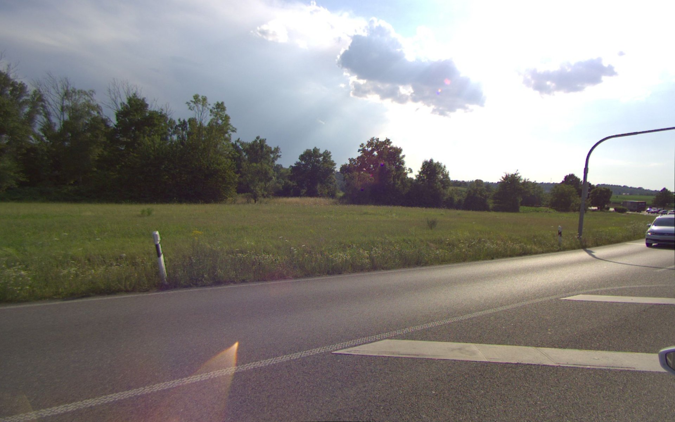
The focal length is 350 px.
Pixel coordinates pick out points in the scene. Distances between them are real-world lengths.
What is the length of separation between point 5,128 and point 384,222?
43927 mm

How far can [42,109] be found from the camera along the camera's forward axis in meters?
53.0

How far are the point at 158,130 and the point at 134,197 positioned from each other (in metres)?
11.6

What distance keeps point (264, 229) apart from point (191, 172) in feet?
112

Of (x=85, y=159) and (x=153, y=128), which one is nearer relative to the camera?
(x=85, y=159)

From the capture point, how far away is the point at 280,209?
19881 mm

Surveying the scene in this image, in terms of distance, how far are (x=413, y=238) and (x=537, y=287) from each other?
5.72m

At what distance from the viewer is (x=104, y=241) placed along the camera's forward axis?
340 inches

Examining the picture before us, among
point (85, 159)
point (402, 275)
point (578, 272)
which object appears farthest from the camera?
point (85, 159)

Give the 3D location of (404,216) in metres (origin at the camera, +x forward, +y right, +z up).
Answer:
(20.58, 3.83, -0.18)

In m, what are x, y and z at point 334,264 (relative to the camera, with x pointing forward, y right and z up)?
(9.01, -0.16, -1.29)

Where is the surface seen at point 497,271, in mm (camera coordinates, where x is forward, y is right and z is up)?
(8962, 4087, -1445)

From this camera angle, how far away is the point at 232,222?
13293 millimetres

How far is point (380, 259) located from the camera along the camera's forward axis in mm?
10030

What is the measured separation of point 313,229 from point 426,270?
5043mm

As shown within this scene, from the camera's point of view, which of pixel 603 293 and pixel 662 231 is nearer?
pixel 603 293

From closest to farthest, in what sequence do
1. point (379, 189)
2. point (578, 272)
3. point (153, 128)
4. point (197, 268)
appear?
point (197, 268), point (578, 272), point (153, 128), point (379, 189)

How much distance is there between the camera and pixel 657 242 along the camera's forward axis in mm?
18830

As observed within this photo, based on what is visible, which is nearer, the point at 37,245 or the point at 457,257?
the point at 37,245

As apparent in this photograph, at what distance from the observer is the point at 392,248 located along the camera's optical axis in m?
10.7

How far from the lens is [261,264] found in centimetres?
819

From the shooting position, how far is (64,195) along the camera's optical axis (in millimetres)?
35429

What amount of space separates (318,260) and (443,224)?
34.1 feet
